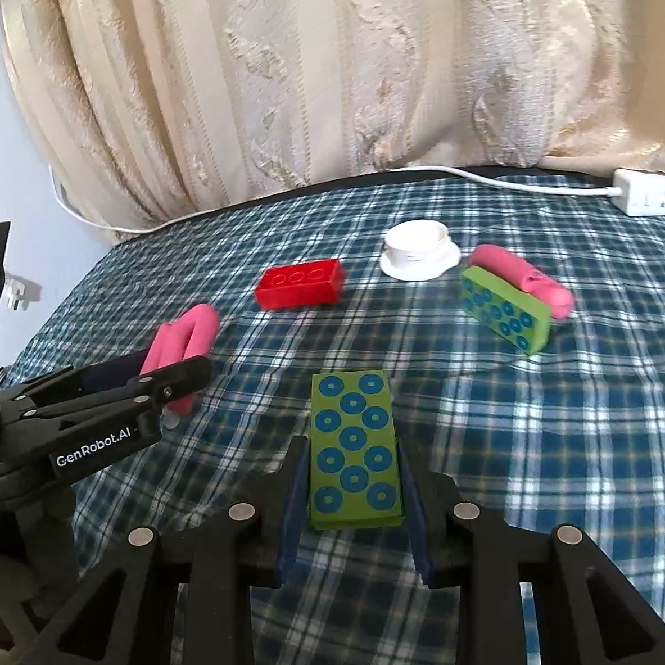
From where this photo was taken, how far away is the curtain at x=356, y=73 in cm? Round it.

32

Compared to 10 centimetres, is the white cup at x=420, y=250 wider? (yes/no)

No

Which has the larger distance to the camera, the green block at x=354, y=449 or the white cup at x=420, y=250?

white cup

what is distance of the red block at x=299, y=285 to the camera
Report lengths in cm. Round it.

25

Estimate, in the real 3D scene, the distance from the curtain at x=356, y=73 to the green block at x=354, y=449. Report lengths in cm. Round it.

43

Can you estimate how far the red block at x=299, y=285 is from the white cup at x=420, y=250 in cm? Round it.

9

